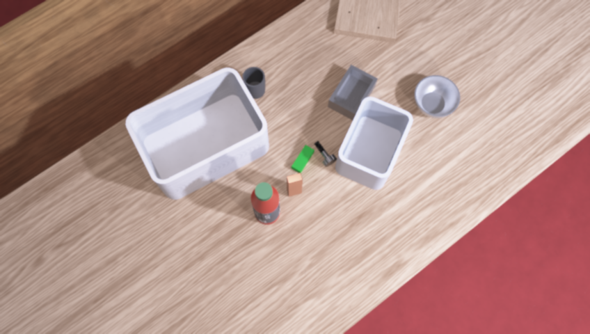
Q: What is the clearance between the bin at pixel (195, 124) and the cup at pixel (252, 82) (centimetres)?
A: 0.9
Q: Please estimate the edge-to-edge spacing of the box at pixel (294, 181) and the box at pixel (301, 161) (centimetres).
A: 2.6
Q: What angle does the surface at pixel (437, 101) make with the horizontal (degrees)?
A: 0
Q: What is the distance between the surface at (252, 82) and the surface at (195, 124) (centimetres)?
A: 15.1
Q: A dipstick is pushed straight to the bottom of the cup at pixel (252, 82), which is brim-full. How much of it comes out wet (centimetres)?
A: 5.7
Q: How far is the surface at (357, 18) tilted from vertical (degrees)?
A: 90
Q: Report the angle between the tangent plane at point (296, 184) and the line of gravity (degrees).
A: 1
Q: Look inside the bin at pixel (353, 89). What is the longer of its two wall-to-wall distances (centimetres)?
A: 8.0
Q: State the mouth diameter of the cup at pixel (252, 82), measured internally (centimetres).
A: 3.9
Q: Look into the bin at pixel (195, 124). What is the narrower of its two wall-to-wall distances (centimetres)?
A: 14.2
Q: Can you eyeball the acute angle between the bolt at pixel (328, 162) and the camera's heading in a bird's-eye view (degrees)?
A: 36
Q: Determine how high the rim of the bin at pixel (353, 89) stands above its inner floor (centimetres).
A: 2.8
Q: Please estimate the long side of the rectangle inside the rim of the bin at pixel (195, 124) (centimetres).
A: 21.7
